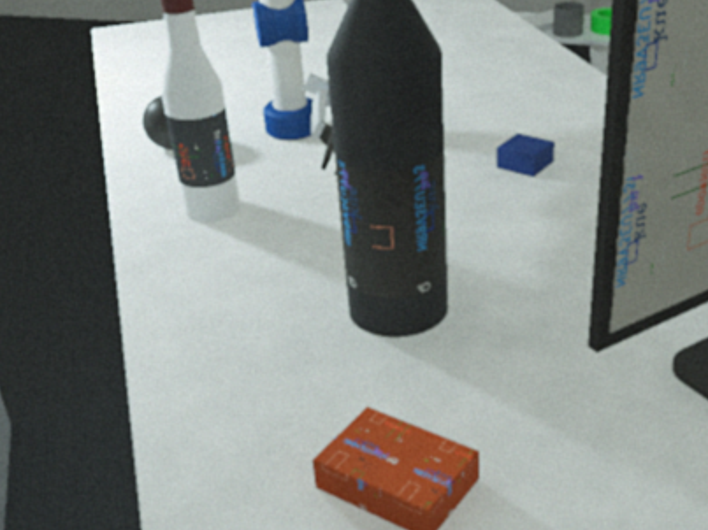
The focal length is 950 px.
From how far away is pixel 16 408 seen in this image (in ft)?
6.63

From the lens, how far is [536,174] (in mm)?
1036

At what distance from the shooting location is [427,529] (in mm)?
598

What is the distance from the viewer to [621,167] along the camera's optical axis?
1.578 feet

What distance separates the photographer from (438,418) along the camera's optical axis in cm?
70.5

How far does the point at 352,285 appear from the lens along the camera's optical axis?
795 mm

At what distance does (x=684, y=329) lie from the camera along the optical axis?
0.78 meters

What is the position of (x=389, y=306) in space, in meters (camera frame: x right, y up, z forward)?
(0.030, -0.034, 0.781)

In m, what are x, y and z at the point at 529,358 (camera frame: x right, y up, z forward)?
(0.143, -0.076, 0.758)

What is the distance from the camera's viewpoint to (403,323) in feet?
2.59

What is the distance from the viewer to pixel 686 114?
488 mm
